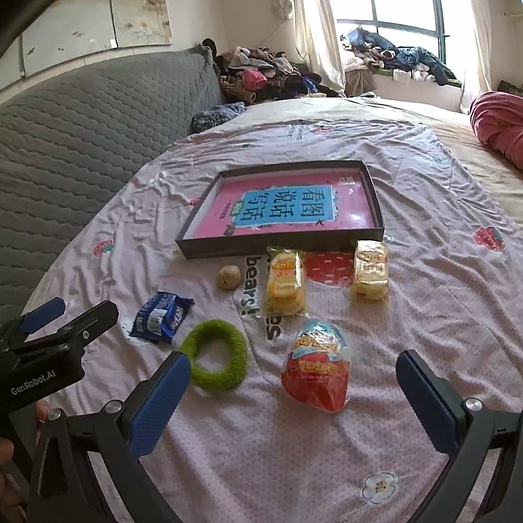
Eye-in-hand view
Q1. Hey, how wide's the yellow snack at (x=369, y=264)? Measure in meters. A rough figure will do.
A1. approximately 0.04 m

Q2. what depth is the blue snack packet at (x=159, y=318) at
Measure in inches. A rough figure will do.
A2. approximately 10 in

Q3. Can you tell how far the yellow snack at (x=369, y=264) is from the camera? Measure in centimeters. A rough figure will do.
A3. approximately 27 cm

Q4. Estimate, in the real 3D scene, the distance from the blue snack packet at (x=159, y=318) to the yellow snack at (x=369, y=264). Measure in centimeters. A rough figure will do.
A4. approximately 25 cm

